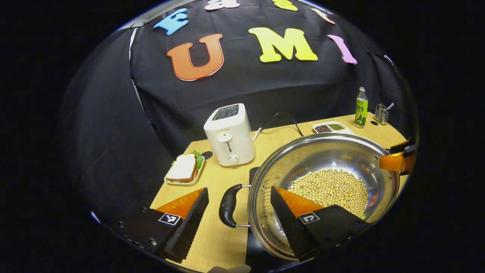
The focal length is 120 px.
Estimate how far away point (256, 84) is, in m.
0.499
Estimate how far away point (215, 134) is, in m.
0.295
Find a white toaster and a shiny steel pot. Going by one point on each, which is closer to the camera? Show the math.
White toaster: pixel (226, 126), depth ≈ 28.3 cm
Shiny steel pot: pixel (307, 156), depth ≈ 20.6 cm
Compare the depths: 20.6 < 28.3
Answer: shiny steel pot
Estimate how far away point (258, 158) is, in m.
0.369
